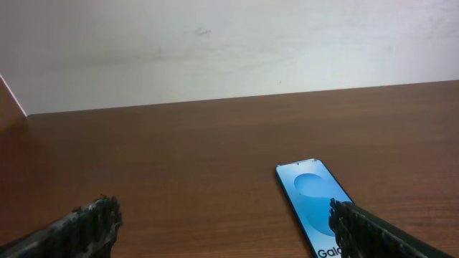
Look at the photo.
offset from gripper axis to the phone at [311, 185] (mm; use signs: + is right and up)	[+113, -138]
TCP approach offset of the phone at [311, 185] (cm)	18
